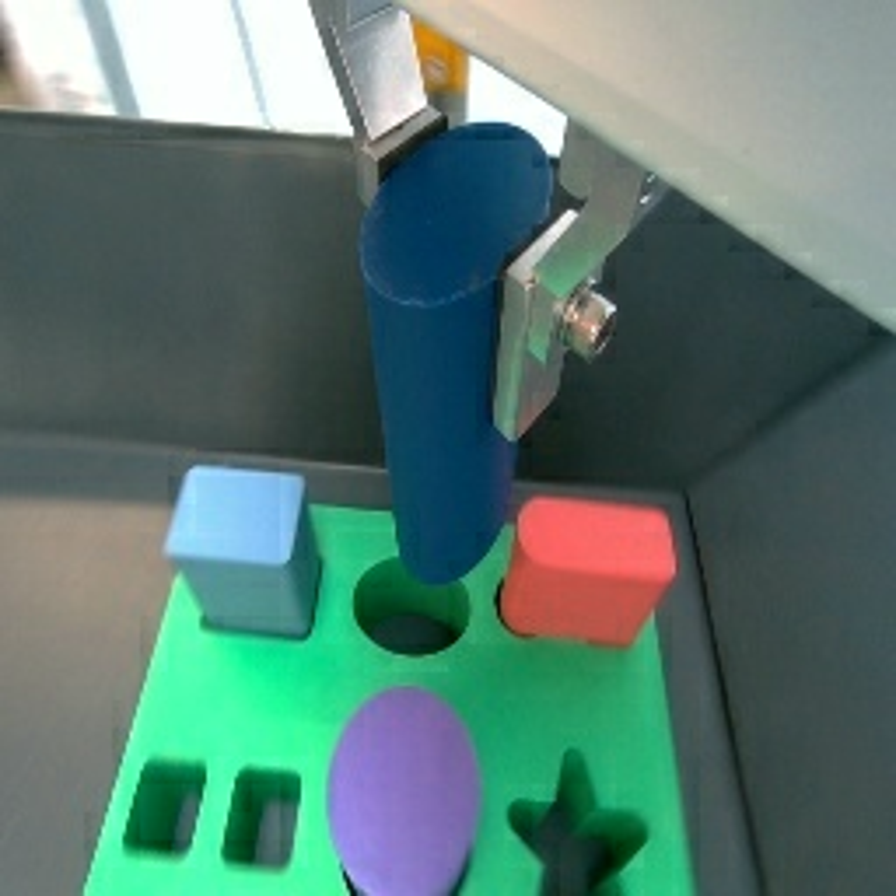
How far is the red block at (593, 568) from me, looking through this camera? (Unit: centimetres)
approximately 21.5 centimetres
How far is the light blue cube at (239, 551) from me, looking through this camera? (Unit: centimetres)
approximately 21.1 centimetres
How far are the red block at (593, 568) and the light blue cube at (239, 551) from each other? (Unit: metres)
approximately 0.138 metres
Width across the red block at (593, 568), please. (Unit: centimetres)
approximately 6.1 centimetres
